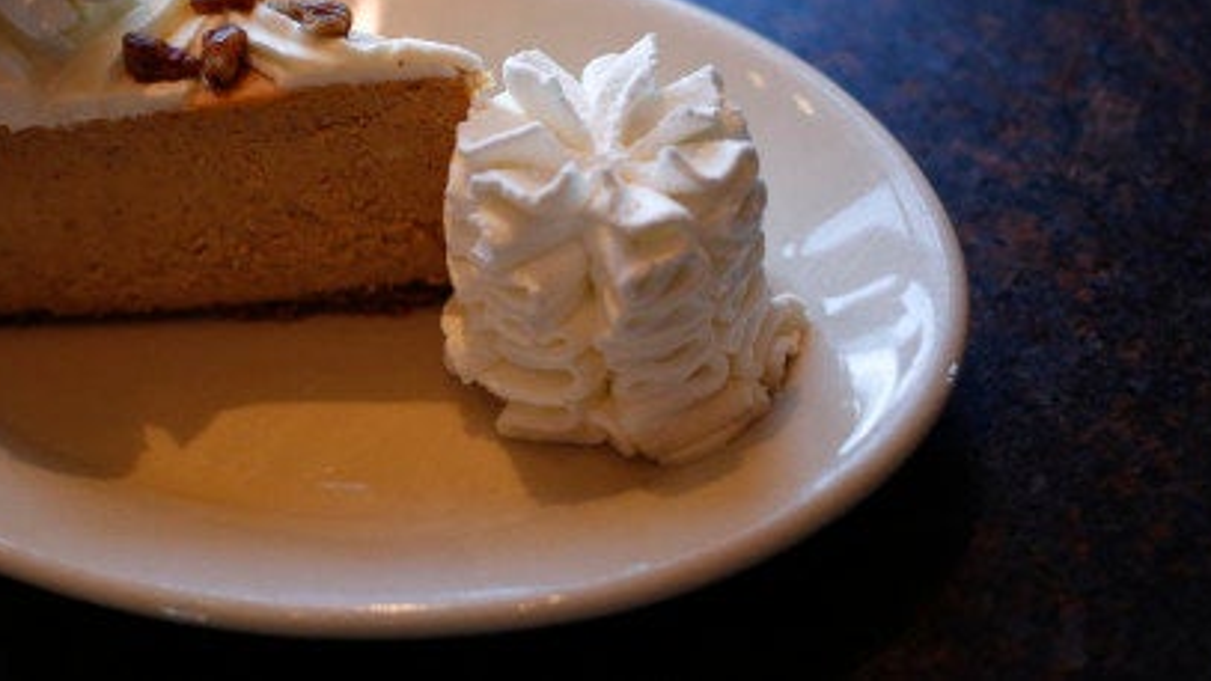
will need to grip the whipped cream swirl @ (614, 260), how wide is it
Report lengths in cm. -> 6.1 cm
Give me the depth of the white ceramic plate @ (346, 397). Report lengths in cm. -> 50.4 cm
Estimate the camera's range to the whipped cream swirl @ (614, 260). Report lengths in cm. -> 44.8 cm
